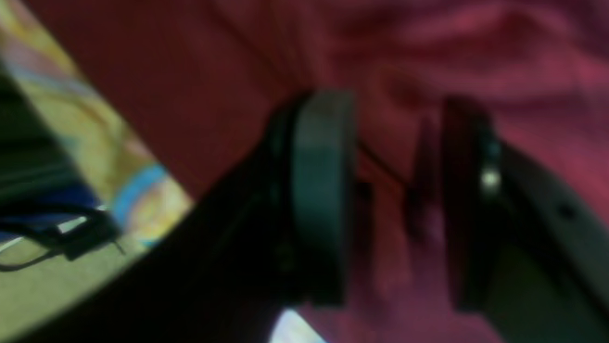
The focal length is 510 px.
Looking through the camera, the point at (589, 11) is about 126 millimeters away.
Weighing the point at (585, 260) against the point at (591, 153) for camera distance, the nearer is the point at (585, 260).
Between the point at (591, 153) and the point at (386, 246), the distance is 65 millimeters.
